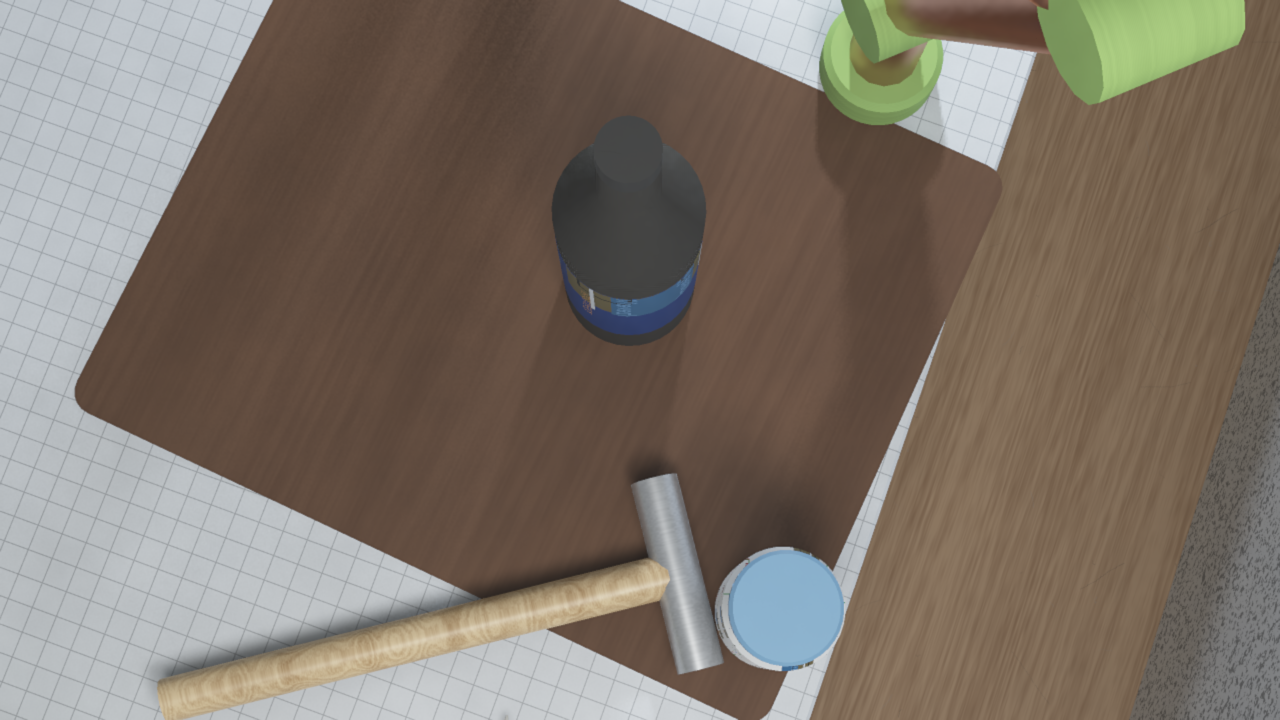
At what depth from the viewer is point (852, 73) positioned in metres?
1.099

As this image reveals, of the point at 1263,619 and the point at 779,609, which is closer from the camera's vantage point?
the point at 779,609

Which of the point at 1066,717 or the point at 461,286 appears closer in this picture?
the point at 461,286

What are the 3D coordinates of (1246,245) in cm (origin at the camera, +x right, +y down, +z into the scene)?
(55.4, -10.5, 173.5)

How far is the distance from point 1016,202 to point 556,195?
902 mm

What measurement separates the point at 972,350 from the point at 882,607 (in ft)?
0.808

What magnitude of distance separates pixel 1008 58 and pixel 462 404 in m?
0.386

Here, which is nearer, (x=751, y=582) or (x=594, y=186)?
(x=594, y=186)

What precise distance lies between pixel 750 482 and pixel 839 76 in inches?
9.46

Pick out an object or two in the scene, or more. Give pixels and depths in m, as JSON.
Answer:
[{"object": "bottle", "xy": [629, 233], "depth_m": 0.889}]

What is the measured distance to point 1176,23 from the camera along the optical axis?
2.265 feet

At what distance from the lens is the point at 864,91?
1.097m

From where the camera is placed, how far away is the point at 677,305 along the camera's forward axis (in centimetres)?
103.8

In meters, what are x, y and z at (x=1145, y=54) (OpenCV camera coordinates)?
(0.185, -0.112, 0.694)

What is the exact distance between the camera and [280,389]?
1.106 m

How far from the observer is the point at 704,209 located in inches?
36.60

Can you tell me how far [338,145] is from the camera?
44.39 inches

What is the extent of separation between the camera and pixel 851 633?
168.2 centimetres
